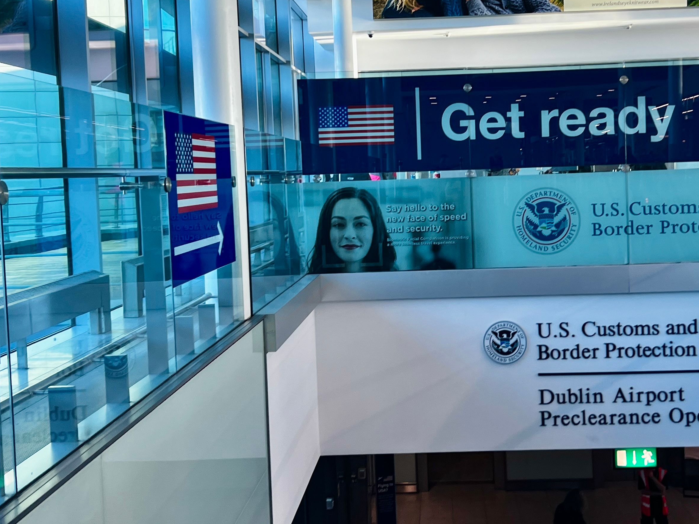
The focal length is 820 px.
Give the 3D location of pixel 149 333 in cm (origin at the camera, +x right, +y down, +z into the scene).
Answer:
(-72, 25, 308)

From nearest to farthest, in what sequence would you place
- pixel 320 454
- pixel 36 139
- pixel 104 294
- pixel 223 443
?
1. pixel 36 139
2. pixel 104 294
3. pixel 223 443
4. pixel 320 454

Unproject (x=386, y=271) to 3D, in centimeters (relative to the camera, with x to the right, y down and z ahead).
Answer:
(30, 7, 649)

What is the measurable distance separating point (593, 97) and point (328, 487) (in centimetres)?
672

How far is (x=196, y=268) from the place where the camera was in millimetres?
3585

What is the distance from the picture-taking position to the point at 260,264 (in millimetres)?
5019

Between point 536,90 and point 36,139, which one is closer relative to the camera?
point 36,139

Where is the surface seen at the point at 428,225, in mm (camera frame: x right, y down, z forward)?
(621, -291, 6396)

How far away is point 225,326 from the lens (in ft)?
13.7

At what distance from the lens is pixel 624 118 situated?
6.23m

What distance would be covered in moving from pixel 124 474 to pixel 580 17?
42.6 ft

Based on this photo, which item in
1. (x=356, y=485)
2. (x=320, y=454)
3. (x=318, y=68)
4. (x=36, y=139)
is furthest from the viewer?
(x=318, y=68)

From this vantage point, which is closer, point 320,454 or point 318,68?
point 320,454

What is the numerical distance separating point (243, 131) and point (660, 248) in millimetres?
3406

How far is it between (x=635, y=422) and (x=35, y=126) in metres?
5.31

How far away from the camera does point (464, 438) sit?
650 centimetres

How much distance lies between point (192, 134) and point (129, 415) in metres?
1.37

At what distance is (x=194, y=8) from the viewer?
4.82 meters

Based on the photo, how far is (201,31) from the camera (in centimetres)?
481

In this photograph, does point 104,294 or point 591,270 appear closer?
point 104,294

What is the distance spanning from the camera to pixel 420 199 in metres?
6.40

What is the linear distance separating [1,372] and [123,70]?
542 cm

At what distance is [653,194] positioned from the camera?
20.3 ft
